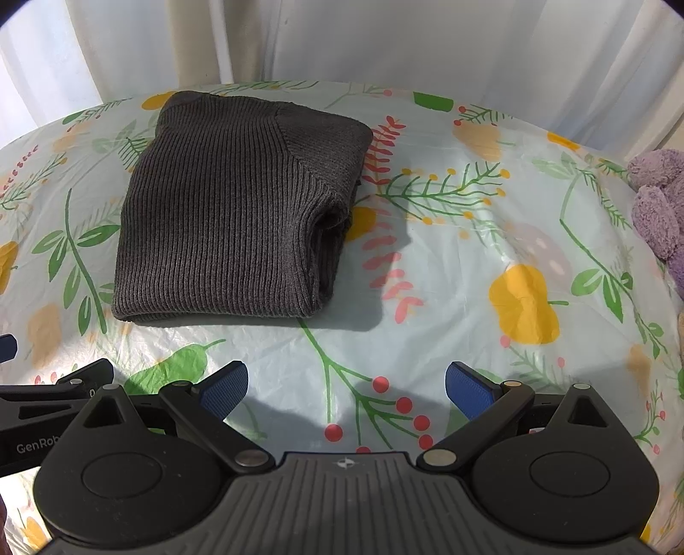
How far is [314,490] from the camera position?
4.9 centimetres

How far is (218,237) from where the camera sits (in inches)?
8.48

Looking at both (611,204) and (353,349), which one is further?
(611,204)

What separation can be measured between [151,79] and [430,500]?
0.584 metres

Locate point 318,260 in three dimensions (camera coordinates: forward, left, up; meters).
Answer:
(0.227, 0.020, 0.021)

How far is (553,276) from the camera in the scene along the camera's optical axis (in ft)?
0.883

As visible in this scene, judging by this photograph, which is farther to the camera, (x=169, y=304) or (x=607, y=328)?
(x=607, y=328)

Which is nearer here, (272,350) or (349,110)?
(272,350)

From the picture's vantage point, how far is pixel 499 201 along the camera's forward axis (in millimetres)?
304

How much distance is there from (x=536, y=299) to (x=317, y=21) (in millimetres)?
440

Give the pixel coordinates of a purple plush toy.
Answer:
[658, 200]

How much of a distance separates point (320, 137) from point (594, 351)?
0.320m

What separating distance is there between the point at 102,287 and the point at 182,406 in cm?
23.9

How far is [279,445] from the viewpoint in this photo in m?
0.193

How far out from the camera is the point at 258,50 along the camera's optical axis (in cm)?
36.0

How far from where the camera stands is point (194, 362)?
0.212 metres

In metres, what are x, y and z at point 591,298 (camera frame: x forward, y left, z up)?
(0.258, -0.254, -0.009)

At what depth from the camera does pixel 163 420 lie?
78 millimetres
